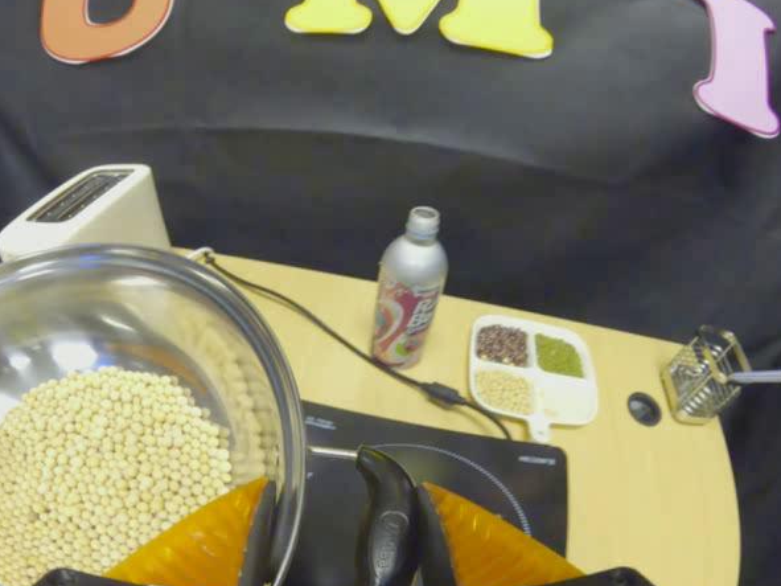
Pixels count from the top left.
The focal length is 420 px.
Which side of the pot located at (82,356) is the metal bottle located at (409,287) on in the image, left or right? right
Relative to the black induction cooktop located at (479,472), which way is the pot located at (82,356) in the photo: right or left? left
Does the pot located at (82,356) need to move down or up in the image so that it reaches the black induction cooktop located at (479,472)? down
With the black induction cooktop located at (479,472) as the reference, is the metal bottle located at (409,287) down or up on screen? up
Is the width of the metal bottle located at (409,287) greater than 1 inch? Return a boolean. True
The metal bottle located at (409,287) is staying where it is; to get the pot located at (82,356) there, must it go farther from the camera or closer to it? farther
